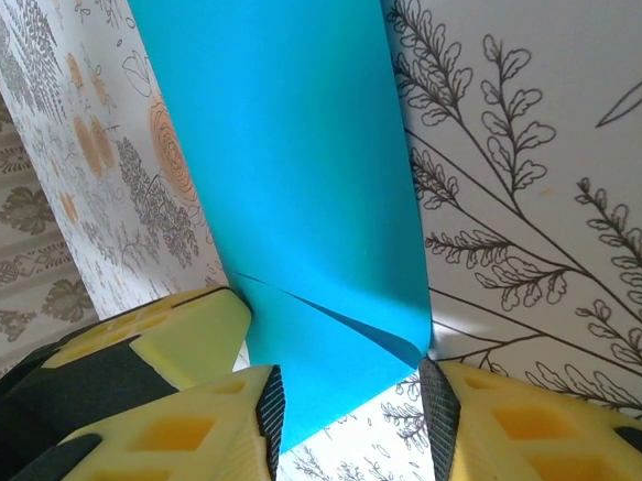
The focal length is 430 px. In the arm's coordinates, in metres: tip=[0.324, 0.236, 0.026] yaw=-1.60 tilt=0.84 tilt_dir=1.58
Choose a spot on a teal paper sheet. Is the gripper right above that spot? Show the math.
Teal paper sheet: pixel (267, 47)
Where the gripper would land: (398, 350)
Error right in the image: about -0.036 m
Error up in the image: about 0.066 m
Image right, in the arm's axes = (cos(yaw), sin(yaw)) = (cos(-1.60), sin(-1.60)) = (-0.029, -1.000)
Image up, in the arm's axes = (-sin(yaw), cos(yaw)) = (1.000, -0.029)
Move = error right * image right + error up * image up = -0.036 * (-0.029, -1.000) + 0.066 * (1.000, -0.029) = (0.067, 0.034) m
New position = tip + move = (0.324, 0.236) + (0.067, 0.034) = (0.391, 0.270) m
Length of the move = sqrt(0.067^2 + 0.034^2) = 0.075 m
Lined up (within 0.02 m)? 0.075 >= 0.02, so no
